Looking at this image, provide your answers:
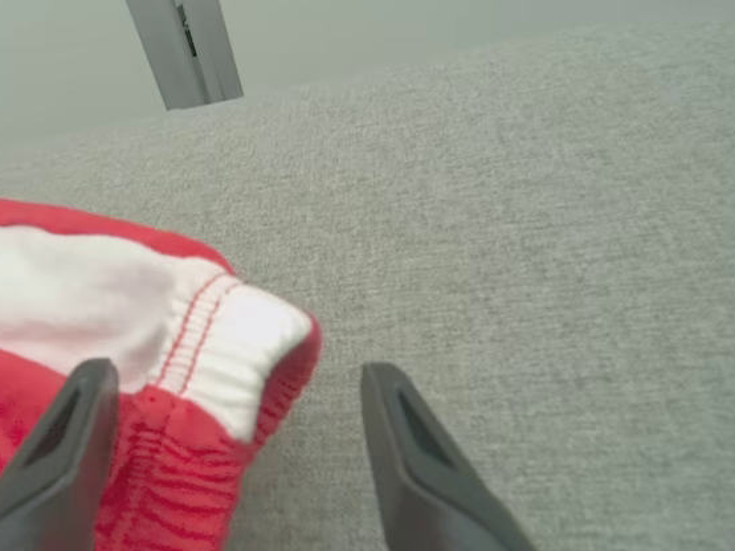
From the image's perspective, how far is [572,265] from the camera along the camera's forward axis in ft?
0.540

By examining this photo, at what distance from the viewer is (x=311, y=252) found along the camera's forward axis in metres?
0.181

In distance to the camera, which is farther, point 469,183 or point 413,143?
point 413,143

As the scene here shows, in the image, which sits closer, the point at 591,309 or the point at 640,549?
the point at 640,549

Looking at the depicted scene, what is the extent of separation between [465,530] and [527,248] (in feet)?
0.341

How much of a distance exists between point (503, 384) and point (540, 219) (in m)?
0.056

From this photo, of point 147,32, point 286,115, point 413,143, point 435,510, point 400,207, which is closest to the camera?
point 435,510

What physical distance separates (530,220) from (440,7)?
421 mm

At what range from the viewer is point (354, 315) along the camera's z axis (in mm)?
159

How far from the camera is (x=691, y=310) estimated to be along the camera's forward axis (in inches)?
5.92

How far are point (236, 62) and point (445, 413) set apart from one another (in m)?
0.502

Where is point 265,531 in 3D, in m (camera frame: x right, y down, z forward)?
(-0.018, 0.047, 0.118)

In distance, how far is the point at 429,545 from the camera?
0.079 m

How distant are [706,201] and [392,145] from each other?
88 millimetres

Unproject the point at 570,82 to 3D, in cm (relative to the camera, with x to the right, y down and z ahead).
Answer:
(6.4, -6.2, 23.8)

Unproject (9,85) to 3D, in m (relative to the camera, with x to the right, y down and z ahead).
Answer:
(-0.323, -0.178, 0.561)

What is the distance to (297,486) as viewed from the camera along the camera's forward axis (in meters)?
0.125

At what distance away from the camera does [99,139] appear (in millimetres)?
277

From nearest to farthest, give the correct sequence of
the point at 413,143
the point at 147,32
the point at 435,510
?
the point at 435,510
the point at 413,143
the point at 147,32

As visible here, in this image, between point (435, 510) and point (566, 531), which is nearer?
point (435, 510)

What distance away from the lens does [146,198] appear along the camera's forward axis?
22.0 centimetres

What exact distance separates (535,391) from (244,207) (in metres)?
0.106

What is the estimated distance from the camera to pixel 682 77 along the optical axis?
0.230m
